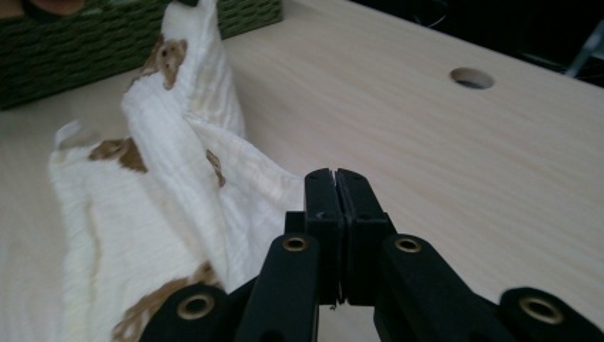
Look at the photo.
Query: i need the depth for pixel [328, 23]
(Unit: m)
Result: Pixel [328, 23] lies at roughly 0.468m from the camera.
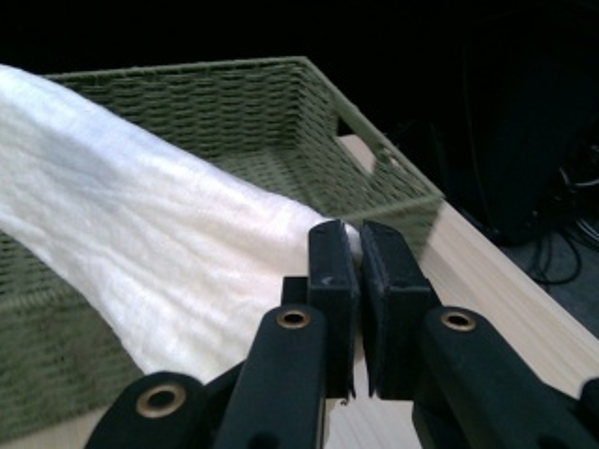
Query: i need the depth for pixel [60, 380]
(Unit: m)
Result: Pixel [60, 380] lies at roughly 0.241m from the camera.
